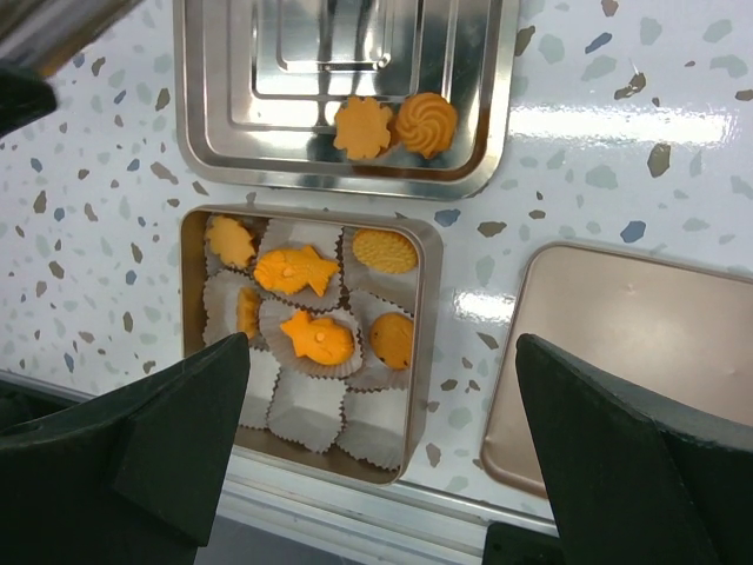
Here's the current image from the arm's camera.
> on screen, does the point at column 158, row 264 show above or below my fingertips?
above
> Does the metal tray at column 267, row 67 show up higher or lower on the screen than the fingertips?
higher
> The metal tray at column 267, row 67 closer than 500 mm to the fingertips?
yes
